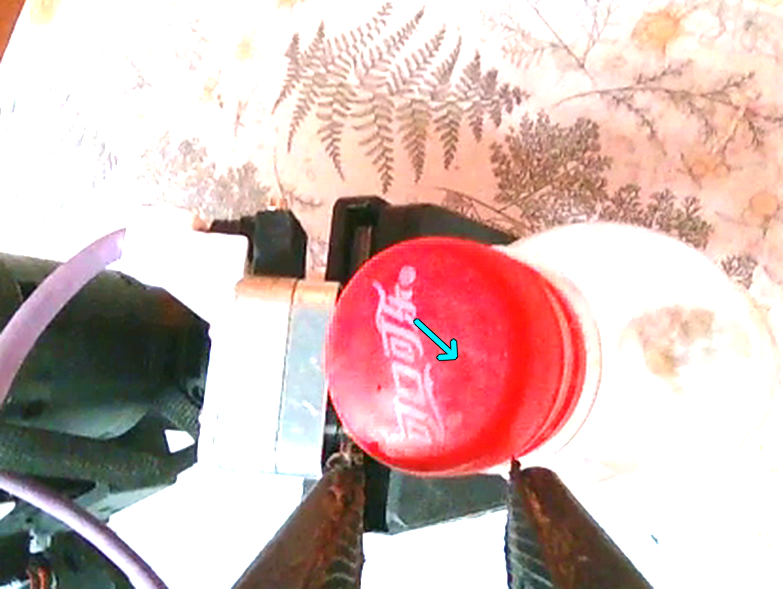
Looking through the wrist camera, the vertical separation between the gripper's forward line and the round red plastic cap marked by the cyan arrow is 2.2 cm up.
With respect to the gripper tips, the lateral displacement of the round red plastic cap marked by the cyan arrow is 0.2 cm right.
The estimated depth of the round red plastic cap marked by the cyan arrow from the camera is 8.7 cm.
